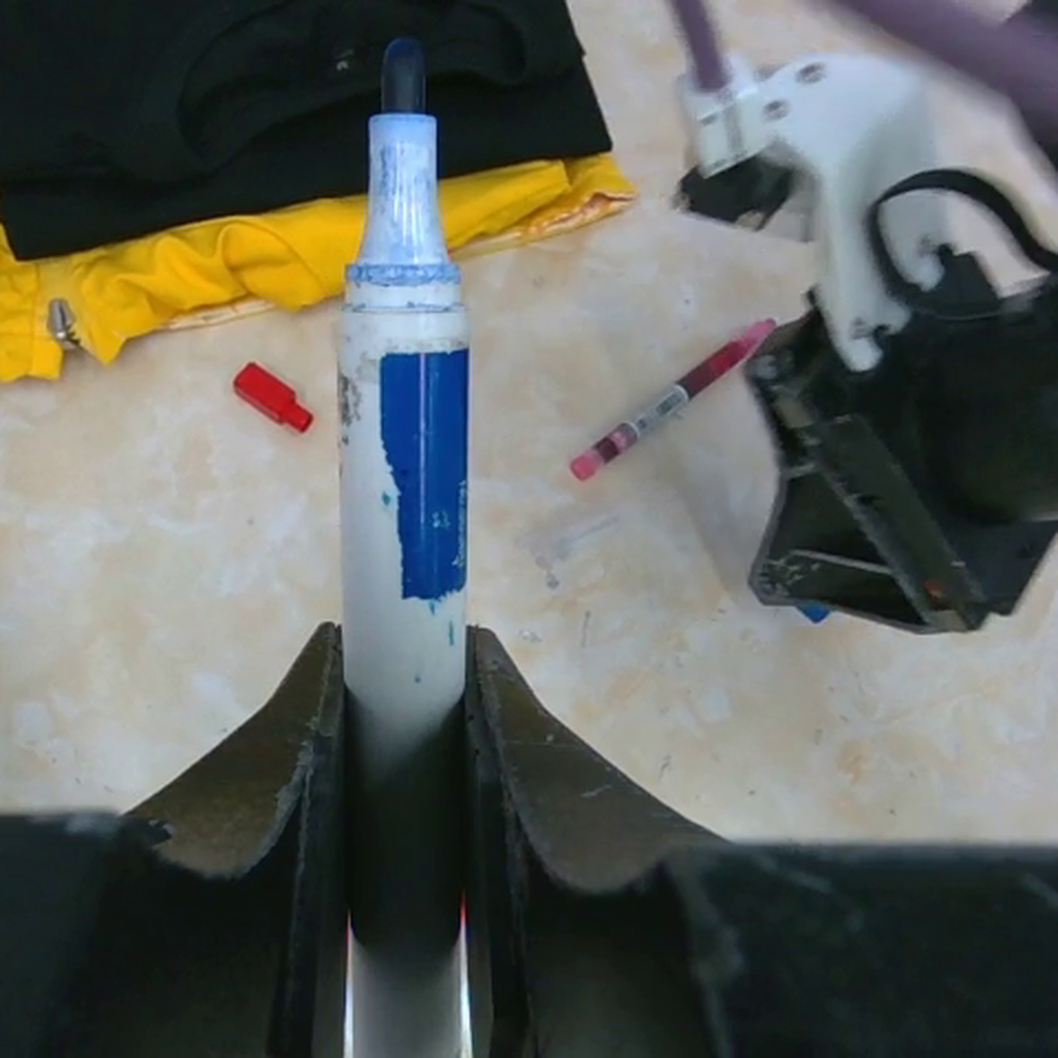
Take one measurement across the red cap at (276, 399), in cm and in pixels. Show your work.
Real size ≈ 3.5 cm
Endpoints: (238, 373), (310, 423)
Size in the image = √((310 − 238)² + (423 − 373)²) = 88 px
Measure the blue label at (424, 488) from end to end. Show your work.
Real size ≈ 2.7 cm
Endpoints: (424, 353), (424, 598)
Size in the image = 598 − 353 = 245 px
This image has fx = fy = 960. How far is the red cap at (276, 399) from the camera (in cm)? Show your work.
Distance = focal length × real size ÷ size in the image = 960 × 3.5 ÷ 88 = 38.2 cm
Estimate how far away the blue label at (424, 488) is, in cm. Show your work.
Distance = focal length × real size ÷ size in the image = 960 × 2.7 ÷ 245 = 10.6 cm
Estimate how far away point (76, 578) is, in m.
0.36
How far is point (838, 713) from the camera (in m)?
0.36
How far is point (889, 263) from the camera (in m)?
0.24
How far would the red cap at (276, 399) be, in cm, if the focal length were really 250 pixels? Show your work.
Distance = focal length × real size ÷ size in the image = 250 × 3.5 ÷ 88 = 9.9 cm
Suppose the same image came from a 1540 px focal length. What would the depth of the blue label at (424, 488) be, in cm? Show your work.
Distance = focal length × real size ÷ size in the image = 1540 × 2.7 ÷ 245 = 17.0 cm
